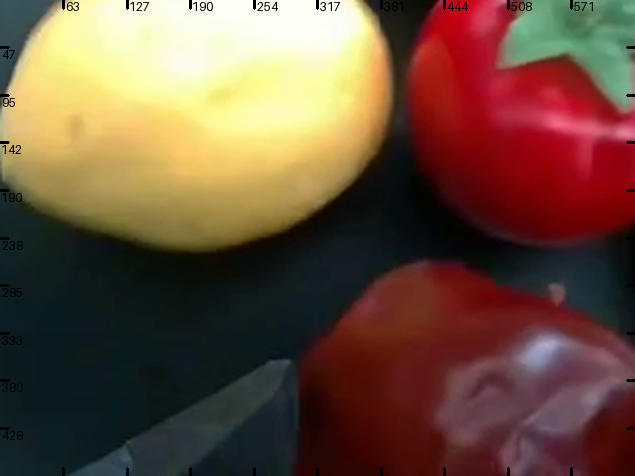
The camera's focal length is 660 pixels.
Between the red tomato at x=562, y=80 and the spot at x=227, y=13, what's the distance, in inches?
The distance is about 2.7 in.
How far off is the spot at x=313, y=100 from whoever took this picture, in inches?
I'd say 5.5 in.
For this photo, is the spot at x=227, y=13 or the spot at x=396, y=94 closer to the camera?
The spot at x=227, y=13 is closer.
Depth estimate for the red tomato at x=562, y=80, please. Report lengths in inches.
The red tomato at x=562, y=80 sits about 5.1 in away.
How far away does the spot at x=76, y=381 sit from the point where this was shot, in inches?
Somewhere near 6.6 in.
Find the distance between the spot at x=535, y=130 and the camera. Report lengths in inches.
The spot at x=535, y=130 sits about 5.2 in away.
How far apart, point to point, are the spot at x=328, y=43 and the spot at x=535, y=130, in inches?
Approximately 1.8 in.
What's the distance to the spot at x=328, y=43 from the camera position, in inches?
5.6 in or so.
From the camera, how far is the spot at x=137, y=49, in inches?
Maybe 5.5 in.
